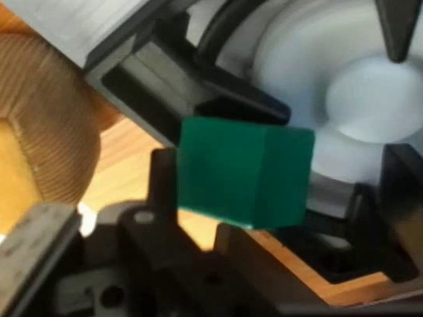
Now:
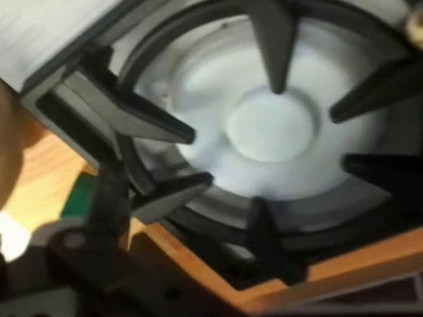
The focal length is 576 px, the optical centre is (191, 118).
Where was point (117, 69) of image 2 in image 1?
[195, 38]
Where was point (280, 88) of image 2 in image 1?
[402, 53]
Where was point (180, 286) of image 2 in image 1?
on the gripper
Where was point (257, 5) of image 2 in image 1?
out of view
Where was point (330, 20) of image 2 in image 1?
out of view
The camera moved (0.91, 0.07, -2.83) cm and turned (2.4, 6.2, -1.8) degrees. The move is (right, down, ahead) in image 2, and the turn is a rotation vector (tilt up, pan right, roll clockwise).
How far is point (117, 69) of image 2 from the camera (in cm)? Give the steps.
Same point in image 1: (195, 38)
Lens distortion: small
Without the rotation = (195, 38) rotated by (-2.4, -6.2, 1.8) degrees = (135, 61)
Disparity in x = 135 − 117 = 18 px
Pixels from centre = 135 − 191 = -56 px
Depth = (focal length × move right − pixels from centre × move ahead) / disparity = (576 × 0.91 − (-56) × (-2.83)) / 18 = (524.16 − 158.48) / 18 = 365.68 / 18 = 20.3 cm
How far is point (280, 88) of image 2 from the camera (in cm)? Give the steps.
Same point in image 1: (402, 53)
Lens distortion: small
Without the rotation = (402, 53) rotated by (-2.4, -6.2, 1.8) degrees = (335, 85)
Disparity in x = 335 − 280 = 55 px
Pixels from centre = 335 − 191 = 144 px
Depth = (focal length × move right − pixels from centre × move ahead) / disparity = (576 × 0.91 − 144 × (-2.83)) / 55 = (524.16 − (-407.52)) / 55 = 931.68 / 55 = 16.9 cm
